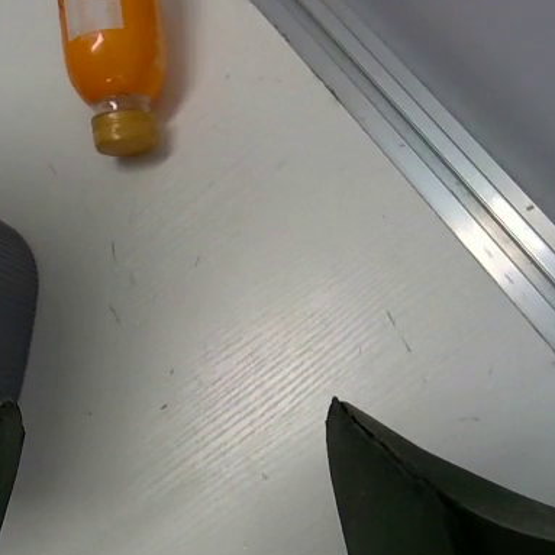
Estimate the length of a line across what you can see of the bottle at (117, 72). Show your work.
Real size ≈ 5.7 cm
Edge pixels: (70, 77), (164, 68)
Size in pixels = √((164 - 70)² + (77 - 68)²) = 94 px
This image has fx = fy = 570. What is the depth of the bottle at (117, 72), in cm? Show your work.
Depth = focal length × real size / size in pixels = 570 × 5.7 / 94 = 34.6 cm
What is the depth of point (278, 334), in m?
0.33
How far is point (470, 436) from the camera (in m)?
0.29
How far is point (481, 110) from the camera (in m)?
0.31
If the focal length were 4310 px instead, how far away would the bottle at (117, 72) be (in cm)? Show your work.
Depth = focal length × real size / size in pixels = 4310 × 5.7 / 94 = 261.4 cm
